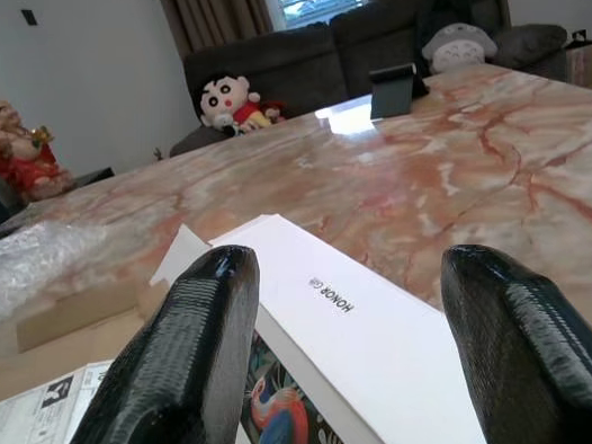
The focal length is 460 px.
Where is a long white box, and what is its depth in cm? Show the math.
Location: (348, 327)
Edge pixels: (313, 403), (434, 309)
Apparent size = sqrt((434 - 313)**2 + (403 - 309)**2) = 153 px
True size ~ 6.5 cm
Depth = focal length * true size / apparent size = 460 * 6.5 / 153 = 19.5 cm
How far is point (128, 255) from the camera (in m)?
0.499
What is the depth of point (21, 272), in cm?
32.5
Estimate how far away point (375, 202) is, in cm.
42.2
